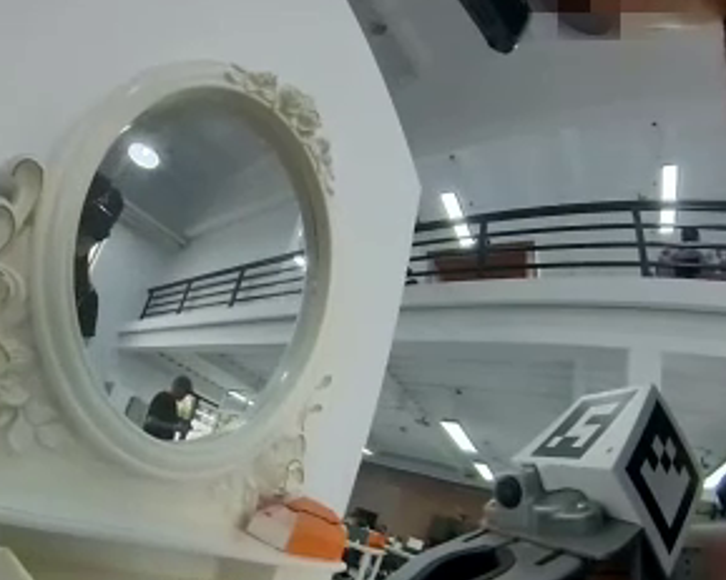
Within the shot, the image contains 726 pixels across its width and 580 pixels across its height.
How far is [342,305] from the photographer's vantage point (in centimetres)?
78.9

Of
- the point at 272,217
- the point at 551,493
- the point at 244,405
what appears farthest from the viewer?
the point at 272,217

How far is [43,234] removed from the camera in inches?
12.32

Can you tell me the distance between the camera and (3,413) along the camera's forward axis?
0.801 feet

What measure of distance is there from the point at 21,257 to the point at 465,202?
16.202 ft

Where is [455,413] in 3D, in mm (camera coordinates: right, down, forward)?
(1213, 1460, 4825)

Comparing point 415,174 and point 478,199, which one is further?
point 478,199

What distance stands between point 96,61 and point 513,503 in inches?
25.16

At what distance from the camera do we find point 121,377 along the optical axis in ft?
1.282

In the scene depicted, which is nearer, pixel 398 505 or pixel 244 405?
pixel 244 405

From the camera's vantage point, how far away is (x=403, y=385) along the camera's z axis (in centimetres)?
481.2

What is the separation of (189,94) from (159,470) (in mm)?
545

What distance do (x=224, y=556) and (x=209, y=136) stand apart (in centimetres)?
62.3

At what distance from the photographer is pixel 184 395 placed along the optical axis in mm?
486

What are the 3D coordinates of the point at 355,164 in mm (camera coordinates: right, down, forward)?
(-9, -301, 970)

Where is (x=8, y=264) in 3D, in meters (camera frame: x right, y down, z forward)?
(-0.340, -0.052, 0.278)

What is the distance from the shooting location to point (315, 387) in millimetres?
690

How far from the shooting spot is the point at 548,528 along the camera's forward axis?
169mm

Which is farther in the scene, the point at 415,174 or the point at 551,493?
the point at 415,174

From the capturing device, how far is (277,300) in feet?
2.331

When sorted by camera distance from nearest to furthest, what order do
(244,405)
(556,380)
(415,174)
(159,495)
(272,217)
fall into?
(159,495)
(244,405)
(272,217)
(415,174)
(556,380)

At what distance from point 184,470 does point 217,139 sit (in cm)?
53.2

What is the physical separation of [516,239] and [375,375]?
3020 millimetres
